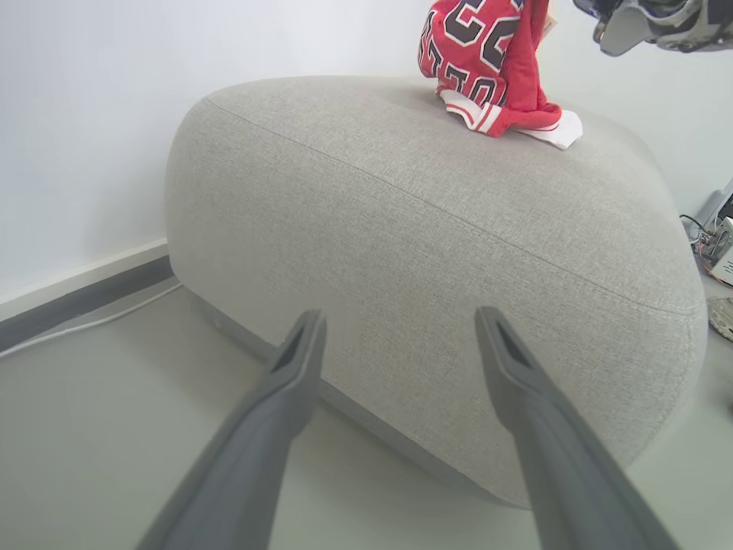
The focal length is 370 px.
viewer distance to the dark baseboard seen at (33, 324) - 52 cm
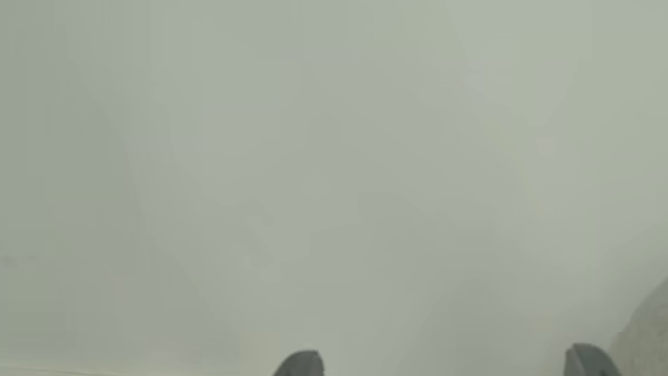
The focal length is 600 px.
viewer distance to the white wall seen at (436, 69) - 43 cm
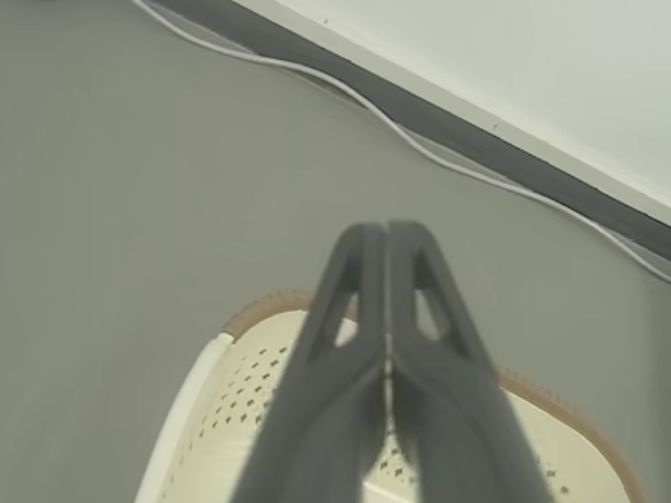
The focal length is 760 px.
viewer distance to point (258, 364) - 48 cm
